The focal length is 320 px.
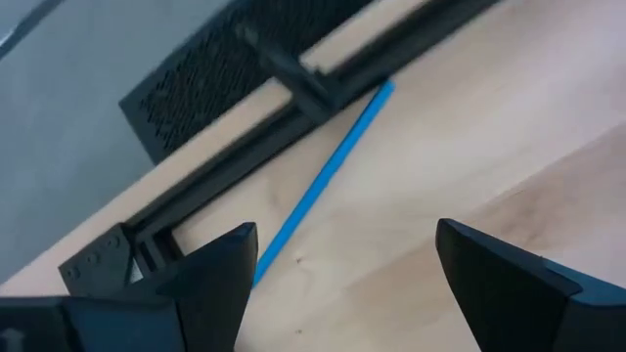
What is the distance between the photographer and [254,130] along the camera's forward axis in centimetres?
20.7

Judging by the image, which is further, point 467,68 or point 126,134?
point 126,134

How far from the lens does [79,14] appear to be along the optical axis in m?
1.361

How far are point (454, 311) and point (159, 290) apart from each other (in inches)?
6.96

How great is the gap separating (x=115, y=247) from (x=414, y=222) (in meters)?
0.205

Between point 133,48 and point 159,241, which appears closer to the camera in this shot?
point 159,241

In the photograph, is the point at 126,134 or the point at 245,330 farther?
the point at 126,134

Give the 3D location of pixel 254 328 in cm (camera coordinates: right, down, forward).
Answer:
(-4.2, 10.1, 21.4)

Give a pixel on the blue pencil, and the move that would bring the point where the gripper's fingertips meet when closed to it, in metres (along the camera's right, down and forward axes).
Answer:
(323,176), offset (-0.006, -0.021, 0.091)

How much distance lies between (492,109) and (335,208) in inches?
4.36

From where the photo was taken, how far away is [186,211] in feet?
0.703

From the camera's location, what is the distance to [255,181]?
0.707 feet

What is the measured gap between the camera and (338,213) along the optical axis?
0.203 meters

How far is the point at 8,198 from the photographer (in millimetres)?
1417

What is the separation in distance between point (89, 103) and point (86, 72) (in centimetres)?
13.4

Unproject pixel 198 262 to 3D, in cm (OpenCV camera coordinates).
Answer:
(-2.8, 1.9, 7.4)

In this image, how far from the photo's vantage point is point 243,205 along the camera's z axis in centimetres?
21.7

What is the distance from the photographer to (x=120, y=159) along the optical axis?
1.285 m
